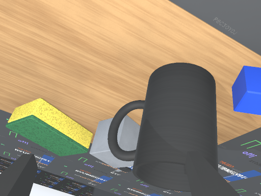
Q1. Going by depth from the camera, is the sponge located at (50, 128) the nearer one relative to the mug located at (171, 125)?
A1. No.

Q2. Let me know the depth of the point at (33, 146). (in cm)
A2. 51.5cm.

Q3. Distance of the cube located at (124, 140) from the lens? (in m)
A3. 0.314m.

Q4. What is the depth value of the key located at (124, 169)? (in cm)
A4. 51.7cm.

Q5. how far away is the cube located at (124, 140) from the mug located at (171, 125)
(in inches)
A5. 5.2in.

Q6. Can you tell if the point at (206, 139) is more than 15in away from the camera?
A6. No.

